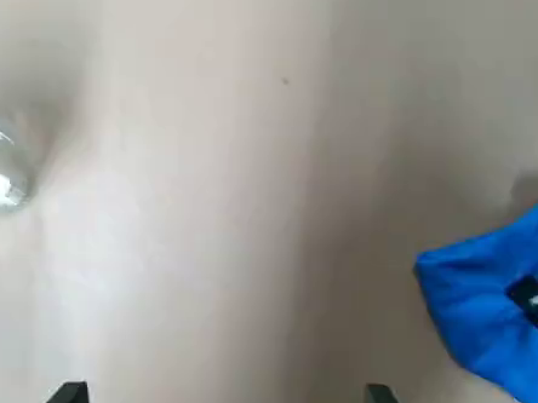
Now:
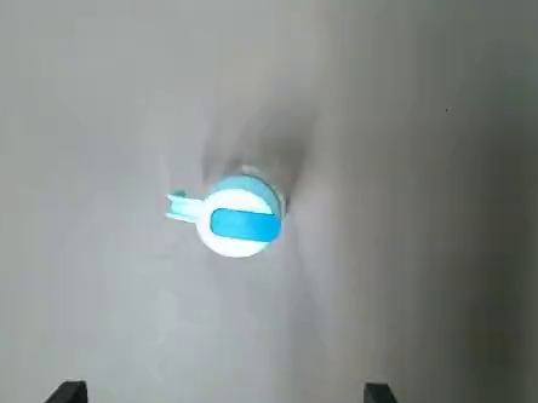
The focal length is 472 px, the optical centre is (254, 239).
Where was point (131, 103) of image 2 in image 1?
out of view
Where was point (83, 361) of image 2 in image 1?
out of view
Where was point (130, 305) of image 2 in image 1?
out of view
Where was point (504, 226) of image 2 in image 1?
[349, 270]
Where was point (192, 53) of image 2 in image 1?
out of view
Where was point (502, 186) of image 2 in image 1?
[352, 210]
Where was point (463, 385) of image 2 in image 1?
out of view
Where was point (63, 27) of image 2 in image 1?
out of view
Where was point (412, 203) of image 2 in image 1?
[218, 213]
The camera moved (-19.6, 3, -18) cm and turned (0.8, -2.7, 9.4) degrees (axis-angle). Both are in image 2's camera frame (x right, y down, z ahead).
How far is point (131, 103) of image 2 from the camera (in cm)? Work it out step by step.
Same point in image 1: out of view, so can't triangulate
Depth by eye ≈ 53.9 cm
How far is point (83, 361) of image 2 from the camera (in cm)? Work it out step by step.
Same point in image 1: out of view, so can't triangulate
Depth by eye ≈ 59.9 cm
